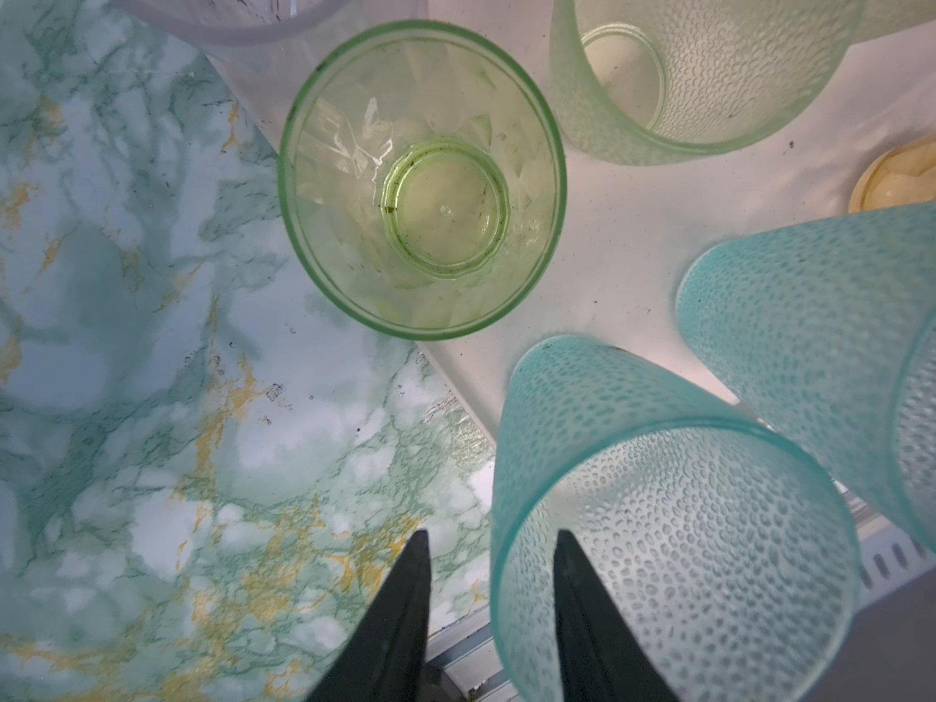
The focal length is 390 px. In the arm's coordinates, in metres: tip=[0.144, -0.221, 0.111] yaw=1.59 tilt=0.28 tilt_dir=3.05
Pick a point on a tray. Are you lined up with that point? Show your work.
Tray: pixel (919, 79)
Where the gripper would land: (486, 552)
Gap right in the image ≈ 0.193 m
Gap up in the image ≈ 0.134 m
Image right, in the arm's axes = (cos(yaw), sin(yaw)) = (cos(1.59), sin(1.59)) = (-0.019, 1.000)
Image up, in the arm's axes = (-sin(yaw), cos(yaw)) = (-1.000, -0.019)
Move = gap right × image right + gap up × image up = 0.193 × (-0.019, 1.000) + 0.134 × (-1.000, -0.019) = (-0.138, 0.190) m
Target = tip + move = (0.144, -0.221) + (-0.138, 0.190) = (0.006, -0.031) m
Distance to move = √((-0.138)² + 0.190²) = 0.235 m
Lined up (within 0.02 m)? 0.235 ≥ 0.02, so no
